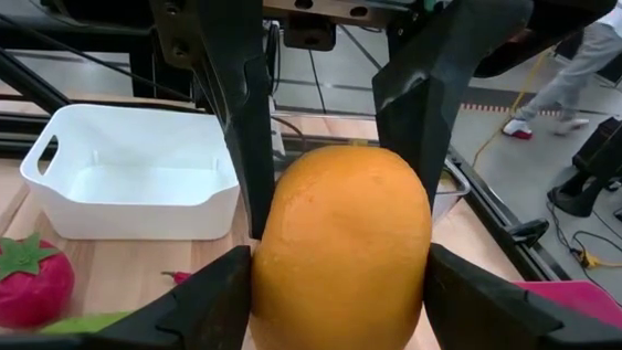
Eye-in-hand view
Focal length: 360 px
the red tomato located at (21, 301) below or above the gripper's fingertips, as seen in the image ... below
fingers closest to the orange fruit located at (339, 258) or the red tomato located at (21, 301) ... the orange fruit
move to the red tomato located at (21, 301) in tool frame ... 21.3 cm to the left, 10.1 cm down and 11.6 cm forward
